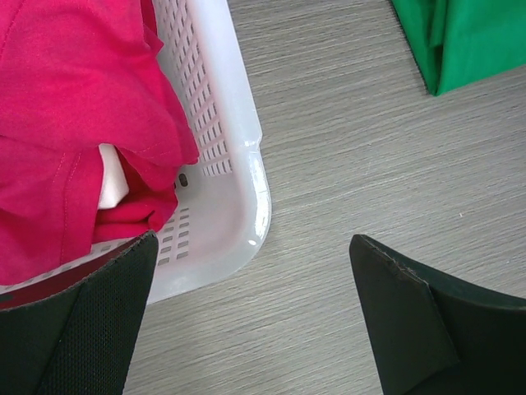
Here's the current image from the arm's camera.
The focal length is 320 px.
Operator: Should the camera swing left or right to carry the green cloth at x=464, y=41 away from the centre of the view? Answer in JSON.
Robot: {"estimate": "left"}
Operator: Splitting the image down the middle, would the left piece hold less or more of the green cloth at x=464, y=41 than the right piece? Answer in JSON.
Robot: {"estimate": "less"}
